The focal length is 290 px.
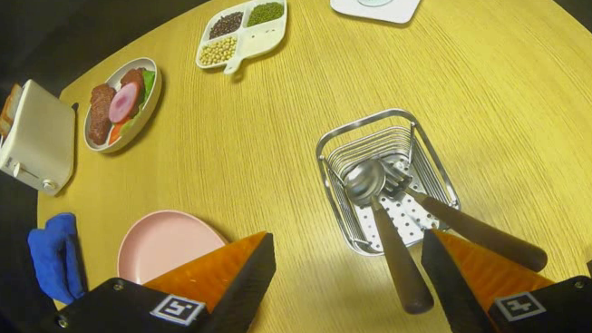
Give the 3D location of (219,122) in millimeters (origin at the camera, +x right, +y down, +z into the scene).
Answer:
(-105, -64, 385)

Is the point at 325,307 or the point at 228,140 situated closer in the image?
the point at 325,307

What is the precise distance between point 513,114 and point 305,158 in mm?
235

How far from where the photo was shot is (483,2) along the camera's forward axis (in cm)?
29.7

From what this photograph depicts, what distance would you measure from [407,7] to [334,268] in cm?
39.8

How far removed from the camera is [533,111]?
0.755ft

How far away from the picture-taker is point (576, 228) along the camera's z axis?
176 millimetres

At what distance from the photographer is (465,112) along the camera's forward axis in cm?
26.3

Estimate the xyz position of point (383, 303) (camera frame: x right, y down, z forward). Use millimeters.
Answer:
(72, 151, 236)

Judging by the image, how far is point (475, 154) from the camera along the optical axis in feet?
0.806

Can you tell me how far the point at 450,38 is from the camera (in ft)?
0.987

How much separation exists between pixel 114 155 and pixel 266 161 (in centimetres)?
30.4

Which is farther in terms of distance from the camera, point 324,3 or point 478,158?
point 324,3

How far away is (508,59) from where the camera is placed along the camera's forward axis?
0.259m

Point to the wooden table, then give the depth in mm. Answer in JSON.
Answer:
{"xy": [536, 83], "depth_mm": 236}

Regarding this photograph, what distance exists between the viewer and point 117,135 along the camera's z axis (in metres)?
0.417

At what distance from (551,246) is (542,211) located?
0.140 feet

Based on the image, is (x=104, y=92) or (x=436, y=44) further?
(x=104, y=92)
